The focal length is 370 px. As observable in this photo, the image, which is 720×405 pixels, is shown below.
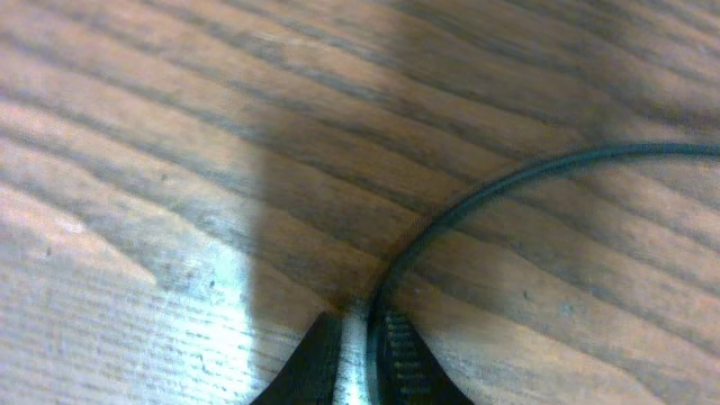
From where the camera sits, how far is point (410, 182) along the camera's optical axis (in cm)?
9.0

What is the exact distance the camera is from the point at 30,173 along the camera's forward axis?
90mm

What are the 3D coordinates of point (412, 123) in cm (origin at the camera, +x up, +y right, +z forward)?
(1.9, 1.2, 8.8)

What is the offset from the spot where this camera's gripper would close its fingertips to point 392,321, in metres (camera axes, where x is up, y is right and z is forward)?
(0.004, 0.009, -0.002)

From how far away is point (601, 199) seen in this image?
9.1 centimetres

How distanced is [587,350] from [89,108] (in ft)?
0.47

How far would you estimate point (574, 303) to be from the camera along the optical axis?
0.314 ft

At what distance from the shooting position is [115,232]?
93 mm

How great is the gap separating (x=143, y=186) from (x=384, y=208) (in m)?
0.06

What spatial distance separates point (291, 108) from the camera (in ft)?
0.29

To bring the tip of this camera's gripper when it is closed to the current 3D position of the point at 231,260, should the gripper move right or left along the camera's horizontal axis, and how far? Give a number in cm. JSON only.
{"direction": "left", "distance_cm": 3.3}

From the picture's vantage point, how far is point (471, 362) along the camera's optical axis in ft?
0.32

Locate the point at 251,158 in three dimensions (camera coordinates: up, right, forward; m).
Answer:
(0.011, -0.027, 0.089)

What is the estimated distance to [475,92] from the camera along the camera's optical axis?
0.09 meters

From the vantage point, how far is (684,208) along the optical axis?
0.301ft

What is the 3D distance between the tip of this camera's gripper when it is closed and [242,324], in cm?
3.1

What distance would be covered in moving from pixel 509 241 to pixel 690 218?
0.05 metres

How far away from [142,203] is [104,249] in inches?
0.65

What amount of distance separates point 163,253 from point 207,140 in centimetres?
3.2

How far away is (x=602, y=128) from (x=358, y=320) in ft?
0.26

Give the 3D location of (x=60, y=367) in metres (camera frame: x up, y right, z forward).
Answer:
(-0.045, -0.083, 0.099)
